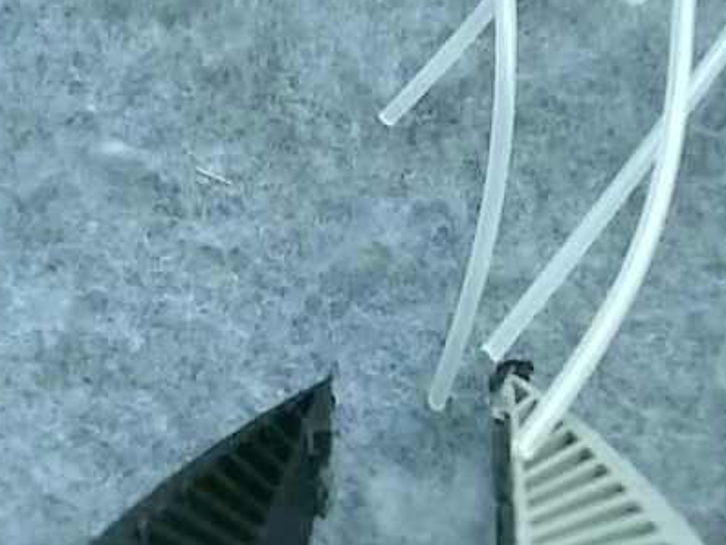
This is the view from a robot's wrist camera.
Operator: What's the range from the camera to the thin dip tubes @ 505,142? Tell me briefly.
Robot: The thin dip tubes @ 505,142 has a depth from the camera of 133 mm.
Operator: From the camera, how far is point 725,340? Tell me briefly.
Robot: In camera coordinates, point 725,340 has a depth of 127 mm.
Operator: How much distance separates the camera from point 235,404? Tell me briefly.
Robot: The depth of point 235,404 is 135 mm.
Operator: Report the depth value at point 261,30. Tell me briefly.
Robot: From where the picture was taken, point 261,30 is about 139 mm away.
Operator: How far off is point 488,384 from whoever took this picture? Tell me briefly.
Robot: Measured from the camera, point 488,384 is 131 mm away.
